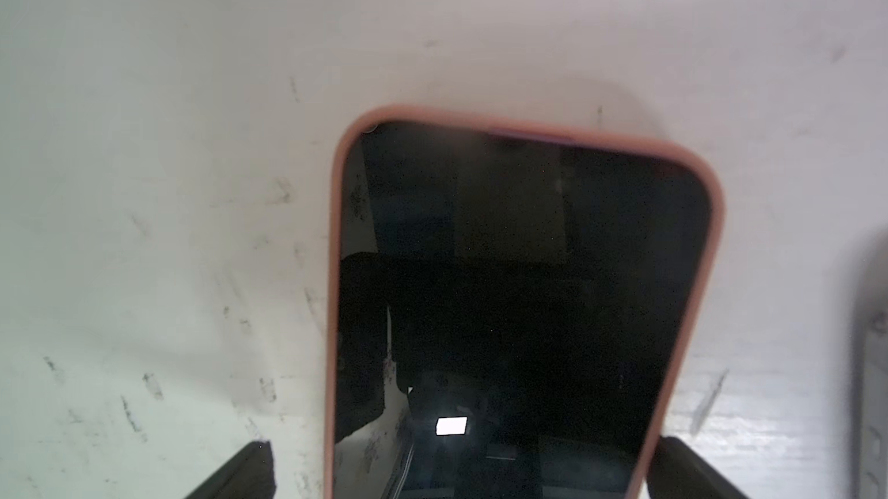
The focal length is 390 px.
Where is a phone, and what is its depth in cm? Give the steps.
Location: (523, 244)
Edges: (328, 348), (682, 356)
Span in pixels = √((682 − 328)² + (356 − 348)²) = 354 px
Actual span ≈ 7.5 cm
Distance = focal length × actual span ÷ span in pixels = 390 × 7.5 ÷ 354 = 8.3 cm
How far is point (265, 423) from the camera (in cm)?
10.8
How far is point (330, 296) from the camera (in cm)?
8.4
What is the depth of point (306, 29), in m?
0.079
